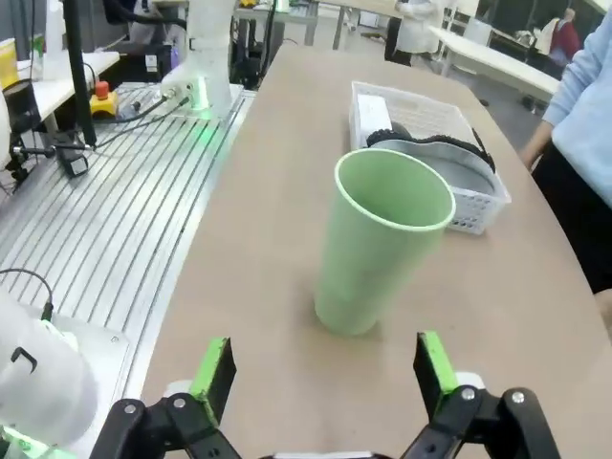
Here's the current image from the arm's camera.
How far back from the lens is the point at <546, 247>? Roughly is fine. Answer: 46cm from the camera.
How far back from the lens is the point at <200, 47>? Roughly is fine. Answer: 72cm from the camera.
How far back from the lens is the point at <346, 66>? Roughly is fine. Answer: 85cm from the camera.
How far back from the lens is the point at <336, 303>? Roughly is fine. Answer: 29cm from the camera.
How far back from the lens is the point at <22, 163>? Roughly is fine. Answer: 57cm from the camera.
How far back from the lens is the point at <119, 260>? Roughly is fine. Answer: 50cm from the camera.
